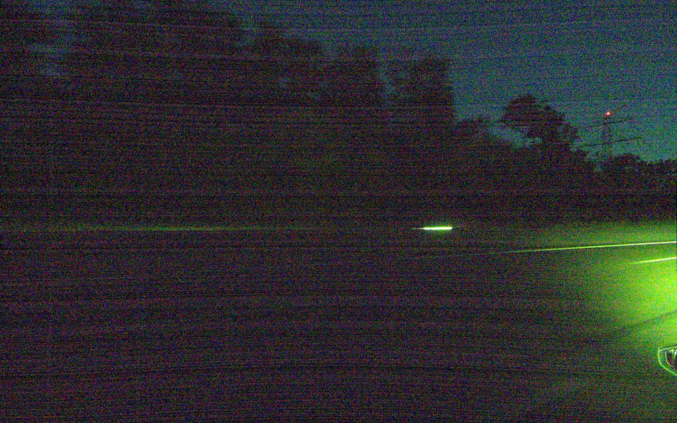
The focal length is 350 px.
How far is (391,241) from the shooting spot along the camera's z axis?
41.7 feet

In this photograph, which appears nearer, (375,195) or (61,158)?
(61,158)

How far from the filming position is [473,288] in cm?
704

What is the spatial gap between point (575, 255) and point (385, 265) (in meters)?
8.50

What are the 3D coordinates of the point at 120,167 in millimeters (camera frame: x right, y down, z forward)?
(-18732, -3792, 29440)

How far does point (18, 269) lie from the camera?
737 centimetres

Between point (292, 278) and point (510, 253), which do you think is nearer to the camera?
point (292, 278)

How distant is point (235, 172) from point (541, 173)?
48.4 metres

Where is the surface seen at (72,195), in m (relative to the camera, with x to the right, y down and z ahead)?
(-20.56, -1.37, 26.62)

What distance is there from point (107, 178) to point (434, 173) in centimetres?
3424

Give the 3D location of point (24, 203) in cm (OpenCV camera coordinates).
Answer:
(-2264, -72, 2481)

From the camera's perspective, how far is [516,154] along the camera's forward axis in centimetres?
5153

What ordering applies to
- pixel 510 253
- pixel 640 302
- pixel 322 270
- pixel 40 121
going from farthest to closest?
pixel 40 121 > pixel 510 253 > pixel 322 270 > pixel 640 302

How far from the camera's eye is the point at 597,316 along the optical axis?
529cm

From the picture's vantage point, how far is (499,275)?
8.67 metres

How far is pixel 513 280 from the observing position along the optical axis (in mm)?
8136

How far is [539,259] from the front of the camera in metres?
12.0

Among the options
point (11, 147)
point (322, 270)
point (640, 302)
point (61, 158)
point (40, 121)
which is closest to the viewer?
point (640, 302)

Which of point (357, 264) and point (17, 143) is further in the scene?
point (17, 143)

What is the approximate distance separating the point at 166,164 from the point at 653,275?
31928 mm

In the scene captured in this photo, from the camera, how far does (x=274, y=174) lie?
3985 centimetres

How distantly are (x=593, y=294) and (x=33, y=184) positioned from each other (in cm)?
3368

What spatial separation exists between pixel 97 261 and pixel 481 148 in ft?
148
